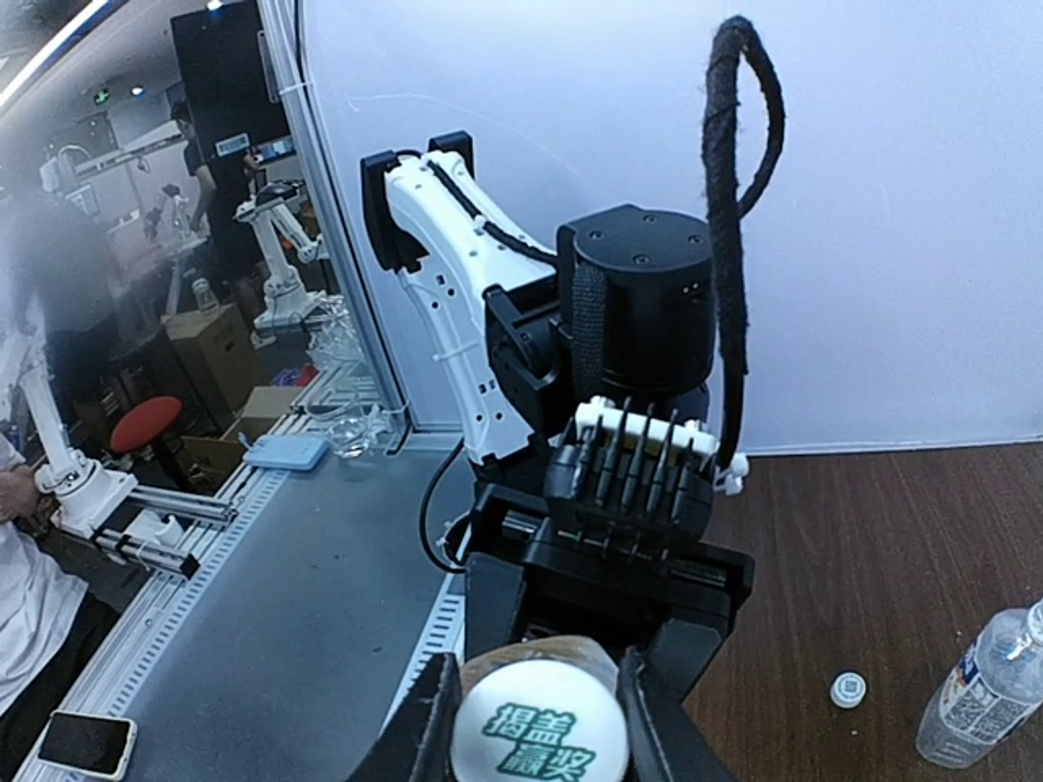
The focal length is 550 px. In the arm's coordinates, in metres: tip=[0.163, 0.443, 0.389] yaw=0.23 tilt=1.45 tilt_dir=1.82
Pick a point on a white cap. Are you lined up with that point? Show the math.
White cap: pixel (538, 720)
Where the gripper would land, going straight down: (538, 683)
Error right in the picture ≈ 0.001 m
Error up in the picture ≈ -0.012 m
Picture right, in the arm's axes = (cos(yaw), sin(yaw)) = (cos(0.23), sin(0.23)) = (0.974, 0.228)
Picture up, in the arm's axes = (-sin(yaw), cos(yaw)) = (-0.228, 0.974)
Move = error right × picture right + error up × picture up = 0.001 × (0.974, 0.228) + (-0.012) × (-0.228, 0.974) = (0.004, -0.011) m
New position = tip + move = (0.163, 0.443) + (0.004, -0.011) = (0.167, 0.432) m
Distance to move = √(0.004² + (-0.011)²) = 0.012 m
Lined up (within 0.02 m)? 0.012 < 0.02, so yes
